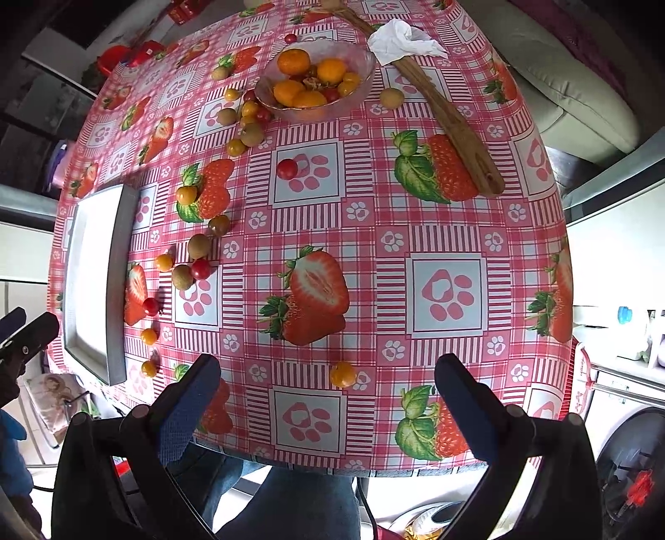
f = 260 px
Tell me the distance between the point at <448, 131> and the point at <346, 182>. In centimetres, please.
11.9
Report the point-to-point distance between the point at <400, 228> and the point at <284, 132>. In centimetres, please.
16.2
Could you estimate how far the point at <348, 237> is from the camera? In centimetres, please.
22.0
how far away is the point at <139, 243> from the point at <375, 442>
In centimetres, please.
36.9
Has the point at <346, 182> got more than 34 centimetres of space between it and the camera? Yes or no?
No
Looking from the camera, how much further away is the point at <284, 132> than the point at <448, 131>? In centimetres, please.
4.3
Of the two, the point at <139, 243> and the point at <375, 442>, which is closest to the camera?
point at <375, 442>
